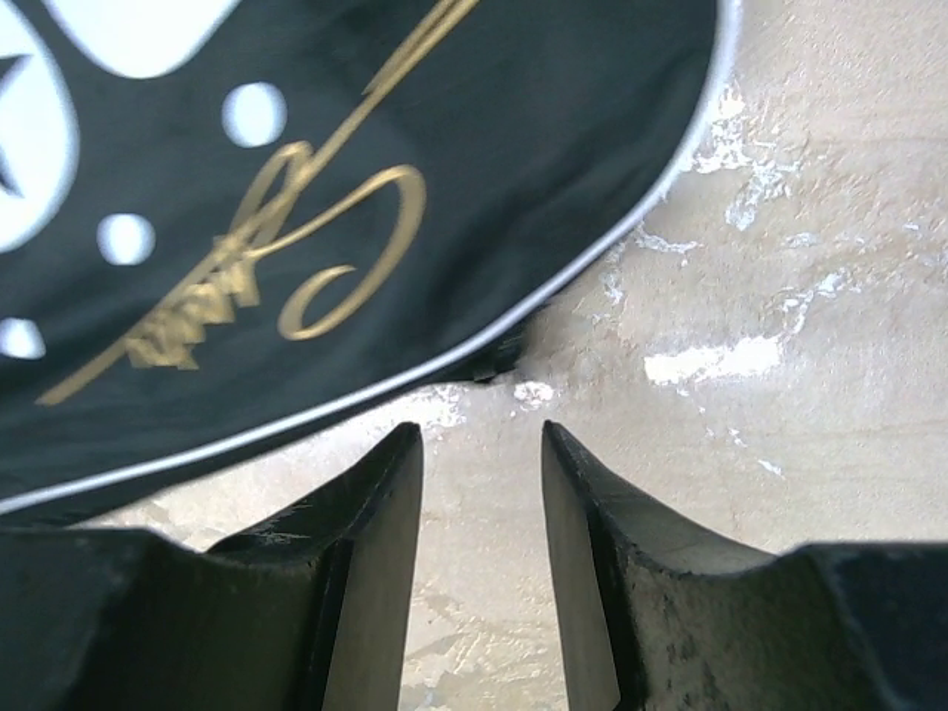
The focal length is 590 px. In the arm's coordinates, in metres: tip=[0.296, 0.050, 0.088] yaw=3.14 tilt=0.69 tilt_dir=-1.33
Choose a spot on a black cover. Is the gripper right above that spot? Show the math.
Black cover: at (468, 147)
Going straight down, the gripper lands at: (521, 370)
Gap right in the picture ≈ -0.017 m
Gap up in the picture ≈ 0.080 m
Picture right, in the arm's axes = (cos(yaw), sin(yaw)) = (cos(3.14), sin(3.14)) = (-1.000, 0.002)
Picture up, in the arm's axes = (-sin(yaw), cos(yaw)) = (-0.002, -1.000)
Move = gap right * picture right + gap up * picture up = -0.017 * (-1.000, 0.002) + 0.080 * (-0.002, -1.000) = (0.017, -0.080) m
Goal = tip + move = (0.296, 0.050) + (0.017, -0.080) = (0.313, -0.030) m
Distance to move = sqrt(0.017^2 + (-0.080)^2) = 0.082 m
Lined up (within 0.02 m)? 0.082 >= 0.02, so no
